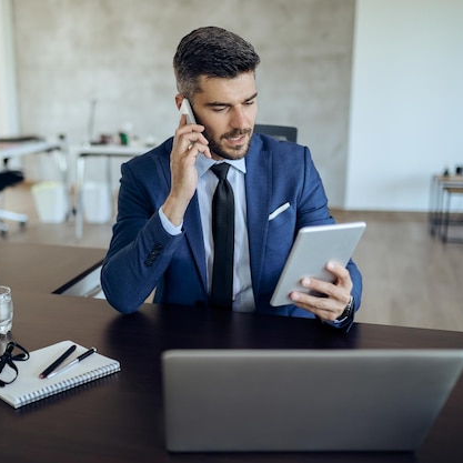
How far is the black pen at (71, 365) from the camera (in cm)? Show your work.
Edges: (46, 379), (95, 348)
Real size across the line of sight ≈ 11.5 cm
Size in pixels = √((95 − 46)² + (379 − 348)²) = 58 px
Focal length ≈ 600 px
Distance = focal length × real size / size in pixels = 600 × 11.5 / 58 = 119.0 cm
